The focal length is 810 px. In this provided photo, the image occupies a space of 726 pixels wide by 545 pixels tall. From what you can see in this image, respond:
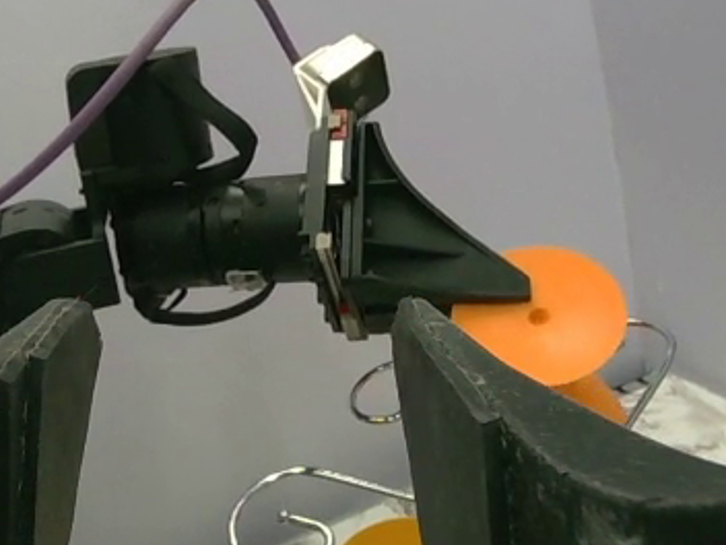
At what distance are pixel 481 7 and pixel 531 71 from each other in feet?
0.30

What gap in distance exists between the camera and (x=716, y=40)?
758mm

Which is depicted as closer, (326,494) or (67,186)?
(67,186)

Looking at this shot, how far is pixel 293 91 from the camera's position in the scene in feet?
2.47

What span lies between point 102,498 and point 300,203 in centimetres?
50.7

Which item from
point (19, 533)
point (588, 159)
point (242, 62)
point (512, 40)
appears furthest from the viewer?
point (588, 159)

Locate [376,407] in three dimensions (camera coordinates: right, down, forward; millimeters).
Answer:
(12, 143, 881)

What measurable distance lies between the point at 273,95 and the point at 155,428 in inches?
13.35

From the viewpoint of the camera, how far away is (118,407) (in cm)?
75.8

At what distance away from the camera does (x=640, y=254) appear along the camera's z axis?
96.9 centimetres

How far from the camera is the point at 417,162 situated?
83.3 centimetres

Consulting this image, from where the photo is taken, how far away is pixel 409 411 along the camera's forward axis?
13.3 centimetres

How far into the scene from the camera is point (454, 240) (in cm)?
39.7

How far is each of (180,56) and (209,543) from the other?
59.9cm

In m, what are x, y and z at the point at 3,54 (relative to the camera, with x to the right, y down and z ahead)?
(-0.300, -0.182, 0.636)

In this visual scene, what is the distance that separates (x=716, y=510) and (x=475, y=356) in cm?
6.8

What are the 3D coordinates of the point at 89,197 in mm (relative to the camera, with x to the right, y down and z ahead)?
(-142, -39, 406)

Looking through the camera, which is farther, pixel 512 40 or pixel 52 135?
pixel 512 40

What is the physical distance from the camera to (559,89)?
2.905 feet

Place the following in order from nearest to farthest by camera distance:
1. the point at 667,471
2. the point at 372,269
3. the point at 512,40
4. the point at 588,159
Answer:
the point at 667,471 < the point at 372,269 < the point at 512,40 < the point at 588,159

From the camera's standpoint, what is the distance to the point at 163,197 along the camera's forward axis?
411 millimetres

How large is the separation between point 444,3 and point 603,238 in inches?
13.37
